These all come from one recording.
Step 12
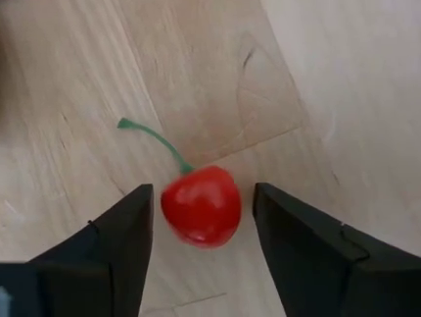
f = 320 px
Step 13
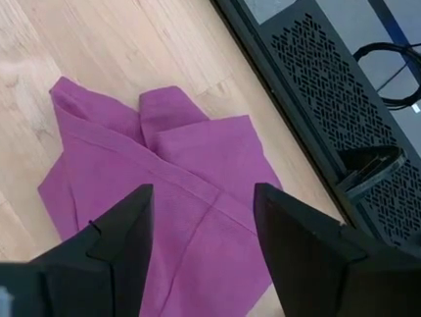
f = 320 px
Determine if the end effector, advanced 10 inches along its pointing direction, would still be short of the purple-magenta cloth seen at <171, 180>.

no

